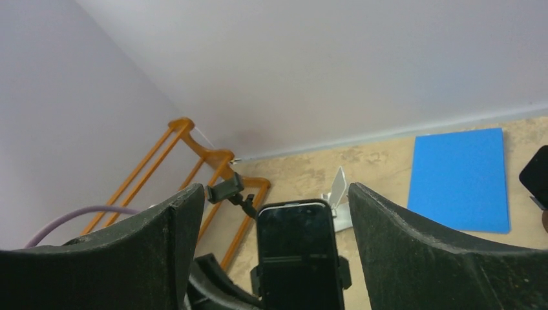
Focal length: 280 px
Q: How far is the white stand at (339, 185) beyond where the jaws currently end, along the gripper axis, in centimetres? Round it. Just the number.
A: 23
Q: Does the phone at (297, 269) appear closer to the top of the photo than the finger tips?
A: no
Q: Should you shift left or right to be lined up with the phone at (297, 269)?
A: right
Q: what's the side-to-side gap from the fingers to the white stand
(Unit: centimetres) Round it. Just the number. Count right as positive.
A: 12
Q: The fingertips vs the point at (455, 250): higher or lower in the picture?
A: higher
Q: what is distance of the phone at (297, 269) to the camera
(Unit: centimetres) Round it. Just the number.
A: 25
